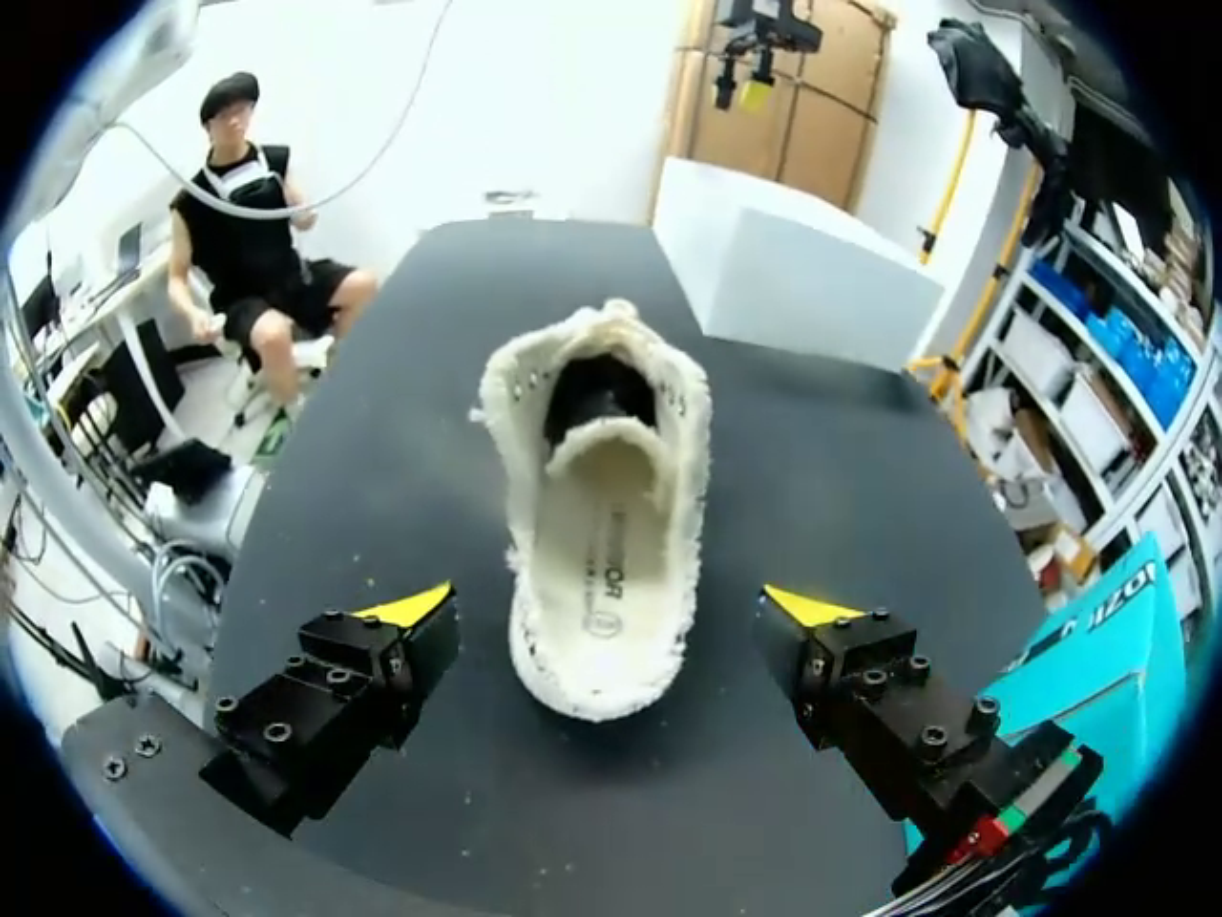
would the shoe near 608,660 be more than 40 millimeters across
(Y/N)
Y.
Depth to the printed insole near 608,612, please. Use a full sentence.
In camera coordinates, the printed insole near 608,612 has a depth of 169 millimeters.
